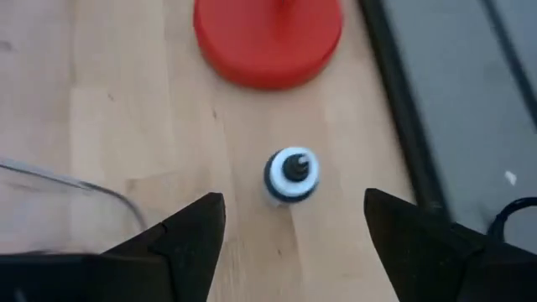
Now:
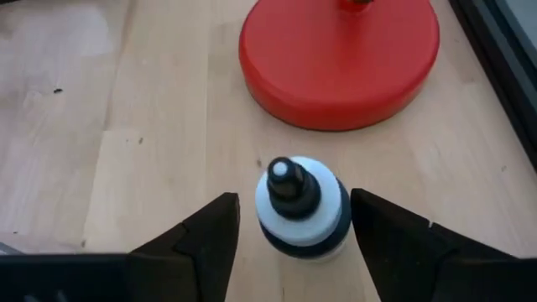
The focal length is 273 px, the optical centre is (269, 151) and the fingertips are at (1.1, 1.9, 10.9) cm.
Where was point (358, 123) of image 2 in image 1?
[288, 86]
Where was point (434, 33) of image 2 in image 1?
[338, 23]
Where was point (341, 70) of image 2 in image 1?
[276, 45]
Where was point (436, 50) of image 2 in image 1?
[340, 33]
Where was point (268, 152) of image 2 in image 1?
[222, 107]
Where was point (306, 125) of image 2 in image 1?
[250, 87]
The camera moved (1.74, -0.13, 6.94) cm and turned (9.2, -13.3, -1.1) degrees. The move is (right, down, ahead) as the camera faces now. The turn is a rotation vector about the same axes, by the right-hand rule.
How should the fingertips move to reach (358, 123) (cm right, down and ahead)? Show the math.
In image 1: (288, 86)
Lens distortion: small
Without the rotation = (288, 86) rotated by (-9.2, 13.3, 1.1) degrees = (354, 130)
Disparity in y = 130 - 123 = 7 px, too small to triangulate
Depth by eye ≈ 18.3 cm
Right of the camera = (x - centre x) * depth / focal length = (358 - 269) * 18.3 / 273 = 6.0 cm
Down from the camera = (y - centre y) * depth / focal length = (123 - 151) * 18.3 / 273 = -1.9 cm
From the fingertips = (right, down, depth) - fingertips = (6.0, -1.9, 18.3) - (1.1, 1.9, 10.9) = (4.9, -3.8, 7.4) cm
Between the fingers? no
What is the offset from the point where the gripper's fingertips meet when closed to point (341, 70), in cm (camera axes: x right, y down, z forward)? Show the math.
In image 1: (276, 45)
Lens distortion: small
Without the rotation = (276, 45) rotated by (-9.2, 13.3, 1.1) degrees = (341, 91)
Disparity in y = 91 - 70 = 21 px
Pixels from centre = 91 - 151 = -60 px
Depth = (focal length * move down - pixels from centre * move ahead) / disparity = (273 * (-0.13) - (-60) * 6.94) / 21 = (-35.49 - (-416.4)) / 21 = 380.91 / 21 = 18.1 cm
Right of the camera ≈ 4.9 cm
Down from the camera ≈ -5.5 cm
From the fingertips = (right, down, depth) - fingertips = (4.9, -5.5, 18.1) - (1.1, 1.9, 10.9) = (3.8, -7.4, 7.2) cm
Between the fingers? no
